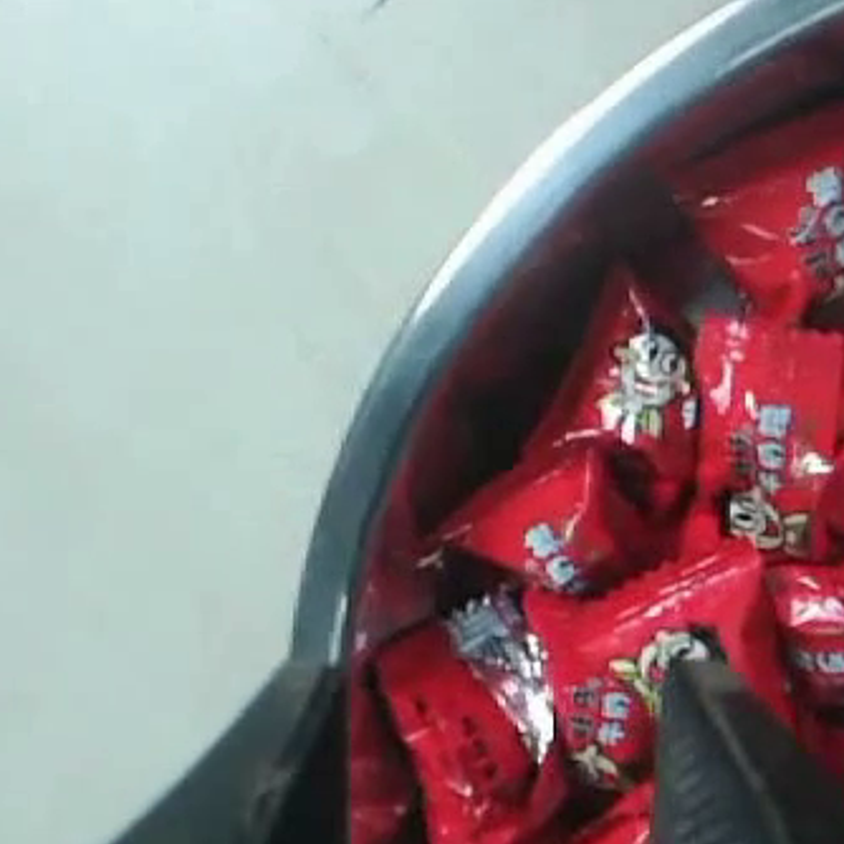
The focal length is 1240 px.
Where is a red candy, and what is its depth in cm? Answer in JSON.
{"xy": [784, 205], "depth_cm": 17.2}
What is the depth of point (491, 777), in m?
0.184
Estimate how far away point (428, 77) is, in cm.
19.9
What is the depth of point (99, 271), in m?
0.217
